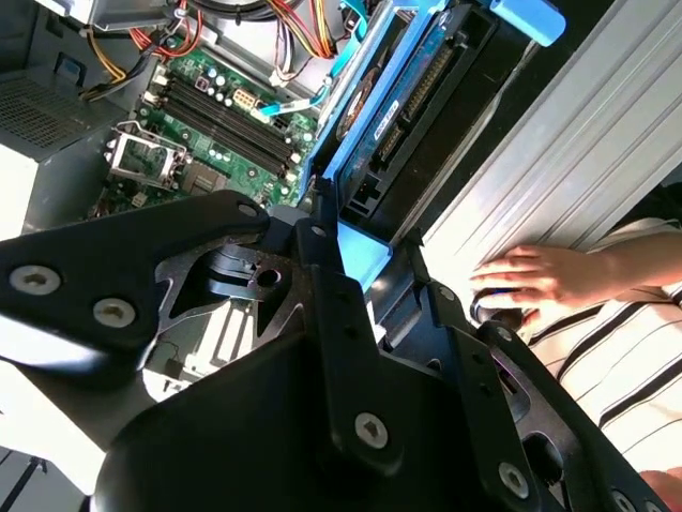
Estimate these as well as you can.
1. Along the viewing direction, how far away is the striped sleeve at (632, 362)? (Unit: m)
0.588
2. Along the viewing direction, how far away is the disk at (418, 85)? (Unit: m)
0.132
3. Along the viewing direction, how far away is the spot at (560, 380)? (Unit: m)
0.658
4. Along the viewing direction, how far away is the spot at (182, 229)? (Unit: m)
0.090
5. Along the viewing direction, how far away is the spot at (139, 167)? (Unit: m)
0.435
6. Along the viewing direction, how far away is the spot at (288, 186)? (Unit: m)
0.453
